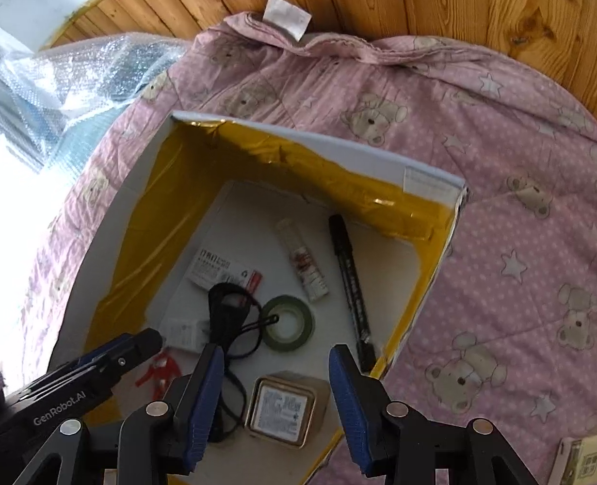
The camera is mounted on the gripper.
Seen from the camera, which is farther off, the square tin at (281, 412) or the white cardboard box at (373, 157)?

The more distant is the square tin.

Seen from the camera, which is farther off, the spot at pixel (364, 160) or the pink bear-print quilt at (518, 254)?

The more distant is the pink bear-print quilt at (518, 254).

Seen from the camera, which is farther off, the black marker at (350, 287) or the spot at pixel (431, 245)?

The more distant is the black marker at (350, 287).

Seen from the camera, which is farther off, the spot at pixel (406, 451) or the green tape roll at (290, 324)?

The more distant is the green tape roll at (290, 324).

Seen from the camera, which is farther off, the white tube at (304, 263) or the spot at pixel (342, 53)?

The more distant is the spot at pixel (342, 53).

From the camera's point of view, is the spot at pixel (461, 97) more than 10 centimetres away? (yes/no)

Yes.

